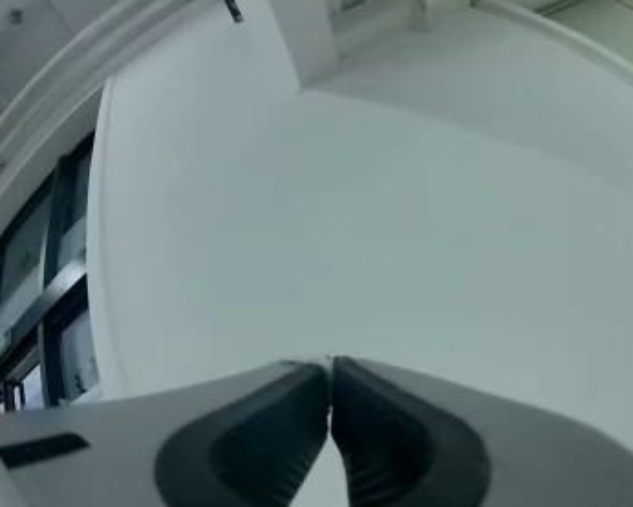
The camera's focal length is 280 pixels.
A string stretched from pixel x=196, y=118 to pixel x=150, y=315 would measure 90.6 centimeters.
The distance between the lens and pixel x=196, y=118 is 116.2 centimeters.
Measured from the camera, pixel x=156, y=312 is 80.5 centimeters away.
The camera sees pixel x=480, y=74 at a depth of 80.6 centimeters.
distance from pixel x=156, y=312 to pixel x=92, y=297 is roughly 37.4 centimeters
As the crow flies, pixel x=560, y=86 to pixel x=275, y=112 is 112.5 centimeters.
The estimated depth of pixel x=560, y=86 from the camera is 68.9 centimeters.
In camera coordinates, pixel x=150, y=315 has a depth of 80.7 centimeters.
